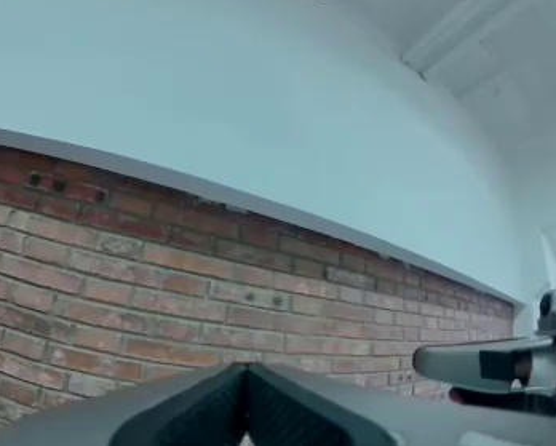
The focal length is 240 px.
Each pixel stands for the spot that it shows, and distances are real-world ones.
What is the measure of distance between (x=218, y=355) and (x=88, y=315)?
32.6 cm

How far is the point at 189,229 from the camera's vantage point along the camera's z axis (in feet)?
1.965

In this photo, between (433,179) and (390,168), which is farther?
(433,179)

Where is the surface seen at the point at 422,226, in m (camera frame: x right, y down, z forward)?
(0.549, 0.004, 0.869)

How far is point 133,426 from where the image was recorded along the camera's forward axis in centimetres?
4.6

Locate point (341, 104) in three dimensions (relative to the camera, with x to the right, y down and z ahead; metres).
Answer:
(0.232, -0.428, 0.843)

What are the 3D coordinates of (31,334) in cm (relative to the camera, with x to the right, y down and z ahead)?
(-54.6, 23.9, 34.0)

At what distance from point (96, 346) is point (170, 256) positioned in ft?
0.909

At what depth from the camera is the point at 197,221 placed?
0.615 m

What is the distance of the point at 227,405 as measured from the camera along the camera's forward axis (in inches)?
3.16

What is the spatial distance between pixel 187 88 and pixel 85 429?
2.247 ft

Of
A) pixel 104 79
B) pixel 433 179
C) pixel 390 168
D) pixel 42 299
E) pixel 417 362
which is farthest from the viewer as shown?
pixel 433 179

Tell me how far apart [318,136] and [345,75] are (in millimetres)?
441

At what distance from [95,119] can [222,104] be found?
313mm

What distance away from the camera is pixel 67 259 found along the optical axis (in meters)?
0.435

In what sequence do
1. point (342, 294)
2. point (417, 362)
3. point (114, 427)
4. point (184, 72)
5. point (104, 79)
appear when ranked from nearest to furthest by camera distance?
point (114, 427)
point (417, 362)
point (104, 79)
point (184, 72)
point (342, 294)

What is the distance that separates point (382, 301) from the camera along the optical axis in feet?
2.785

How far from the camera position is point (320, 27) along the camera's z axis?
3.309 ft

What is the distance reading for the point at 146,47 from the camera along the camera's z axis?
21.48 inches

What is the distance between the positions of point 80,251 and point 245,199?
41.9 cm

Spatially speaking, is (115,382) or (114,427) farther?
(115,382)

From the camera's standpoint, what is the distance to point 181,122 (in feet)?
1.725
